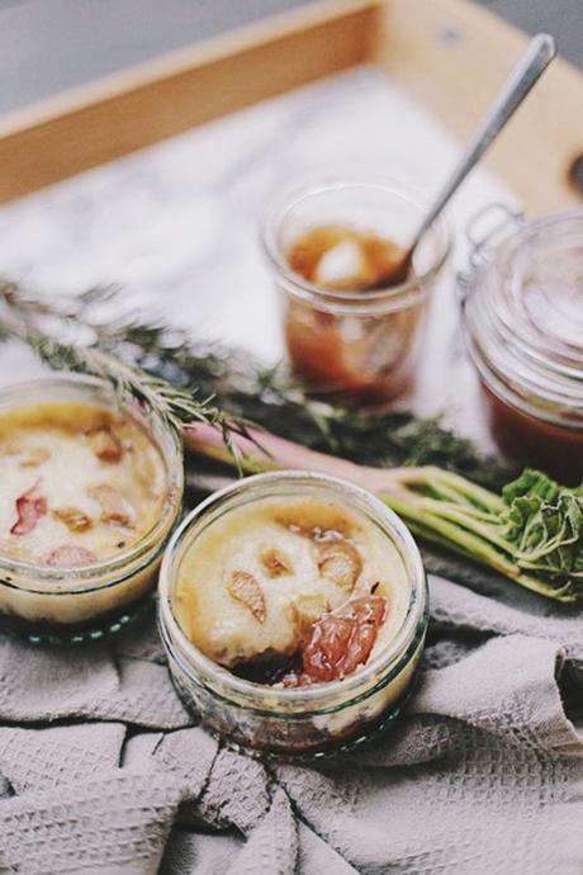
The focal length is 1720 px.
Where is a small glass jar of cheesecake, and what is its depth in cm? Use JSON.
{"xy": [293, 614], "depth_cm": 55.7}
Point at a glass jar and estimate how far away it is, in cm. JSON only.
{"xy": [318, 700], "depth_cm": 53.0}
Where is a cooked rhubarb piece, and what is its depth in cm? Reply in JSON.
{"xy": [344, 639], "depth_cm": 54.9}
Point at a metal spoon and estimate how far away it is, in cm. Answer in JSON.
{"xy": [479, 145], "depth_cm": 63.1}
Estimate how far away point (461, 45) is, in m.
0.795
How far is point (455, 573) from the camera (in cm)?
60.4
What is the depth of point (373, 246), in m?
0.693
